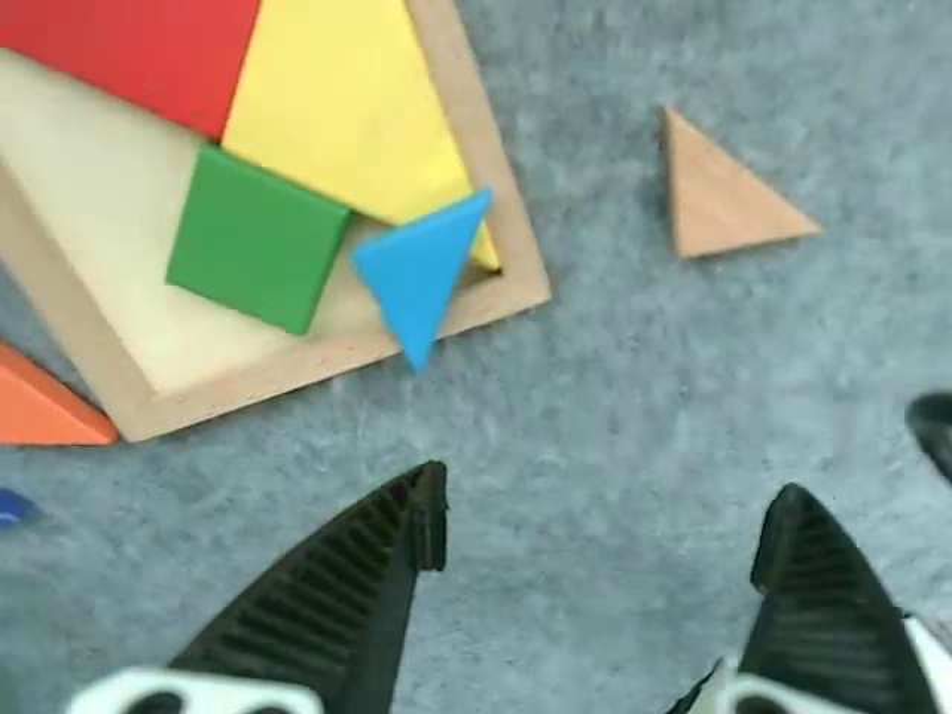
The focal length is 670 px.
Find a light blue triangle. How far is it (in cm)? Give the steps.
Position in the image: (418, 268)
Edge pixels: (363, 243), (456, 280)
Size in pixels = √((456 − 363)² + (280 − 243)²) = 100 px
Physical size ≈ 2.2 cm
Distance from the camera = focal length × physical size ÷ size in pixels = 670 × 2.2 ÷ 100 = 14.7 cm
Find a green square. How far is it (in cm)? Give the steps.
Position in the image: (256, 237)
Edge pixels: (183, 211), (329, 270)
Size in pixels = √((329 − 183)² + (270 − 211)²) = 157 px
Physical size ≈ 3.5 cm
Distance from the camera = focal length × physical size ÷ size in pixels = 670 × 3.5 ÷ 157 = 14.9 cm
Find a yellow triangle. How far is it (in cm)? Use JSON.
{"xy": [344, 104], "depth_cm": 14.4}
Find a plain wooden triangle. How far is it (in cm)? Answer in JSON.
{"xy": [722, 195], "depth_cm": 15.3}
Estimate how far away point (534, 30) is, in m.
0.146
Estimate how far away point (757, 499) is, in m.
0.200
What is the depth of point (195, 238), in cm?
15.6
